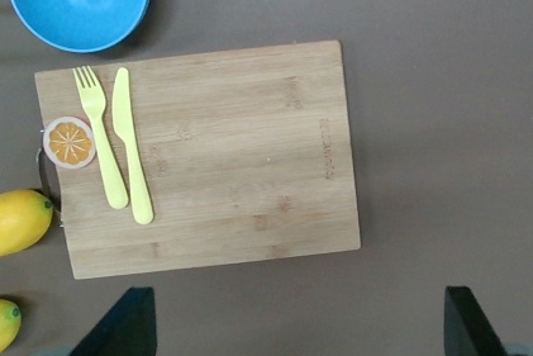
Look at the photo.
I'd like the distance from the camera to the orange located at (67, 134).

The depth is 529 millimeters.

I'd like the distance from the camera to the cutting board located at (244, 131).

The depth is 537 millimeters.

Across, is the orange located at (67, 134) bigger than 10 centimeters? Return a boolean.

false

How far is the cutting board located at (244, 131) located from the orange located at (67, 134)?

Approximately 192 millimeters.

